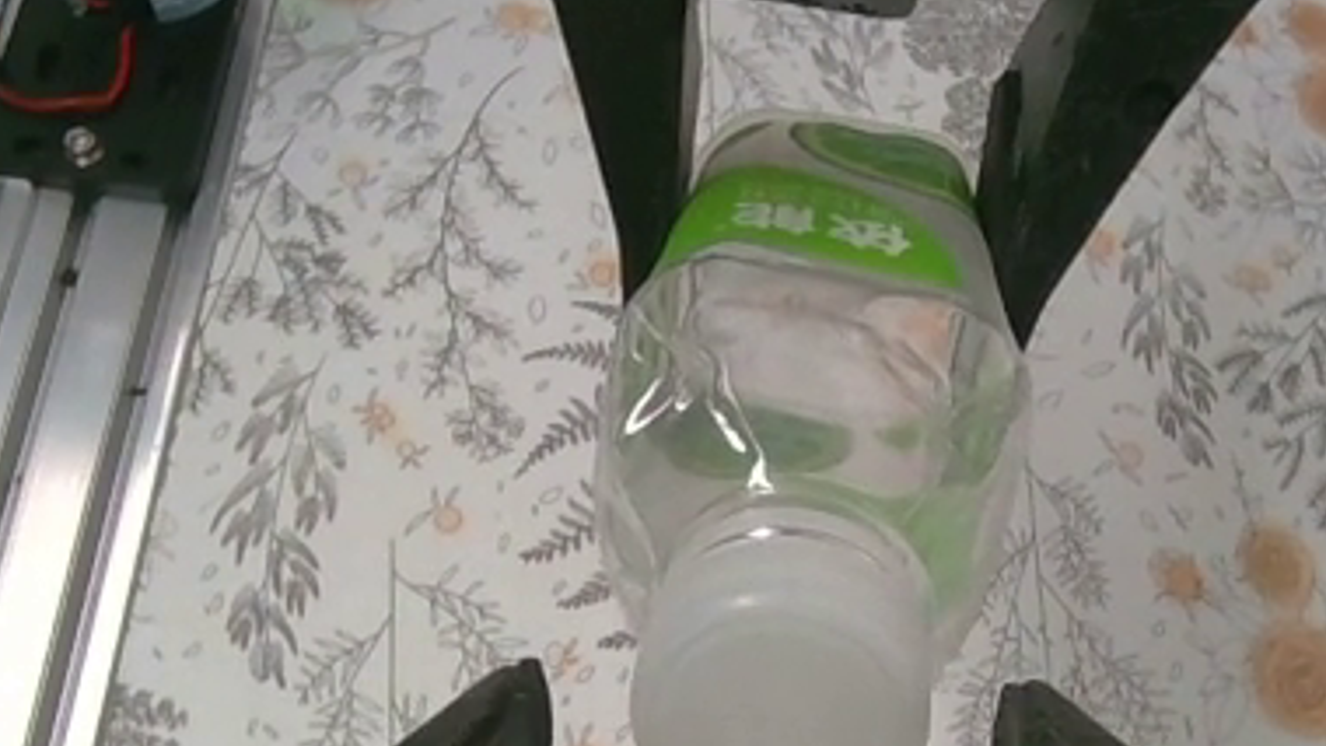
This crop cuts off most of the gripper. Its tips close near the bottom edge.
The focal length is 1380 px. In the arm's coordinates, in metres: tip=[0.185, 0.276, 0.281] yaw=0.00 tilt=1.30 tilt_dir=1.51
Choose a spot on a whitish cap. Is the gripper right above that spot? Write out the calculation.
Whitish cap: pixel (774, 698)
Where the gripper would land: (770, 710)
Gap right in the picture ≈ -0.001 m
Gap up in the picture ≈ -0.001 m
Picture right, in the arm's axes = (cos(yaw), sin(yaw)) = (cos(0.00), sin(0.00)) = (1.000, 0.000)
Picture up, in the arm's axes = (-sin(yaw), cos(yaw)) = (0.000, 1.000)
Move = gap right × picture right + gap up × picture up = -0.001 × (1.000, 0.000) + (-0.001) × (0.000, 1.000) = (-0.001, -0.001) m
Target = tip + move = (0.185, 0.276) + (-0.001, -0.001) = (0.184, 0.275) m
Distance to move = √((-0.001)² + (-0.001)²) = 0.001 m
Lined up (within 0.02 m)? 0.001 < 0.02, so yes
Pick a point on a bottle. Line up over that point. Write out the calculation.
Bottle: pixel (816, 362)
Where the gripper would land: (770, 710)
Gap right in the picture ≈ 0.007 m
Gap up in the picture ≈ 0.049 m
Picture right, in the arm's axes = (cos(yaw), sin(yaw)) = (cos(0.00), sin(0.00)) = (1.000, 0.000)
Picture up, in the arm's axes = (-sin(yaw), cos(yaw)) = (0.000, 1.000)
Move = gap right × picture right + gap up × picture up = 0.007 × (1.000, 0.000) + 0.049 × (0.000, 1.000) = (0.007, 0.049) m
Target = tip + move = (0.185, 0.276) + (0.007, 0.049) = (0.192, 0.325) m
Distance to move = √(0.007² + 0.049²) = 0.049 m
Lined up before the move (within 0.02 m)? 0.049 ≥ 0.02, so no
